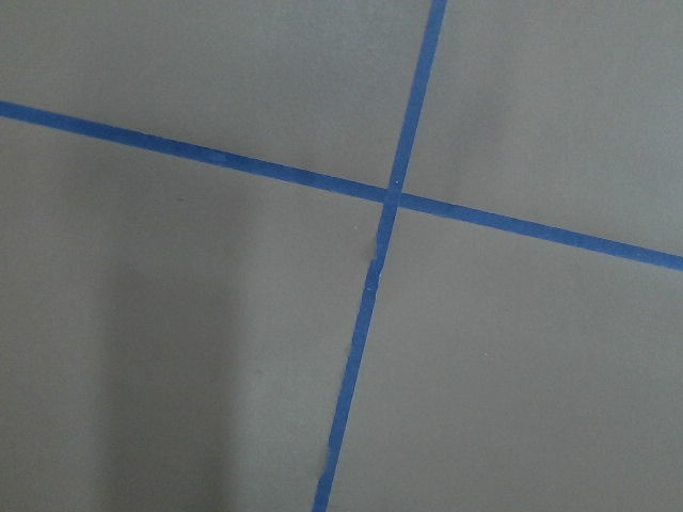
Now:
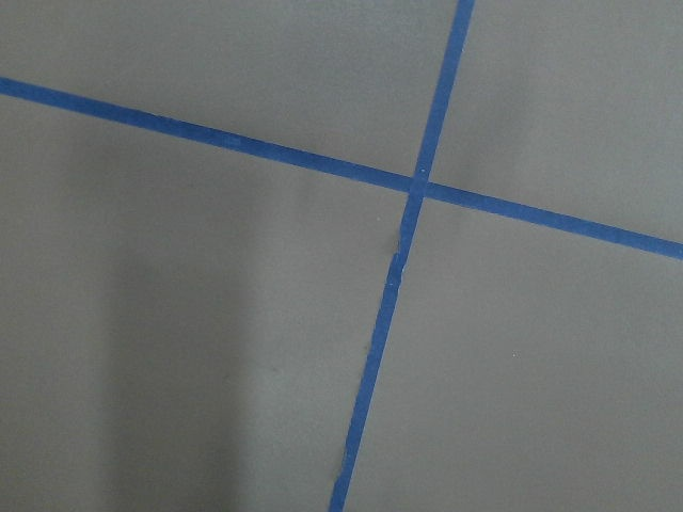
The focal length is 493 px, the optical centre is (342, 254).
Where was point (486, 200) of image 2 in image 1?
[456, 209]
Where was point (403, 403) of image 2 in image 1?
[383, 402]
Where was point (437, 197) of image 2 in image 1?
[410, 207]
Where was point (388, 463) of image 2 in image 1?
[370, 460]
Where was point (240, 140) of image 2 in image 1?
[225, 156]
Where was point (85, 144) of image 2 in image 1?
[79, 161]
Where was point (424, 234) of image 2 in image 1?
[399, 241]
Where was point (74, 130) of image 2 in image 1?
[68, 149]
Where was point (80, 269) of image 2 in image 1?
[74, 279]
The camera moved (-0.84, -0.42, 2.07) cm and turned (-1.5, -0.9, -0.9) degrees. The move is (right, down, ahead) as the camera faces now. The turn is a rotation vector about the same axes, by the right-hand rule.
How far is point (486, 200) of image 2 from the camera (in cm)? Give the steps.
In image 1: (456, 209)
Lens distortion: small
Without the rotation = (456, 209) rotated by (1.5, 0.9, 0.9) degrees = (465, 198)
Parallax in x = 465 - 486 = -21 px
Pixels from centre = 465 - 342 = 123 px
Depth = (focal length * move right - pixels from centre * move ahead) / parallax = (493 * (-0.84) - 123 * 2.07) / (-21) = (-414.12 - 254.61) / (-21) = -668.73 / (-21) = 31.8 cm
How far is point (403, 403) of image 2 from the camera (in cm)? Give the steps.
In image 1: (383, 402)
Lens distortion: small
Without the rotation = (383, 402) rotated by (1.5, 0.9, 0.9) degrees = (388, 389)
Parallax in x = 388 - 403 = -15 px
Pixels from centre = 388 - 342 = 46 px
Depth = (focal length * move right - pixels from centre * move ahead) / parallax = (493 * (-0.84) - 46 * 2.07) / (-15) = (-414.12 - 95.22) / (-15) = -509.34 / (-15) = 34.0 cm
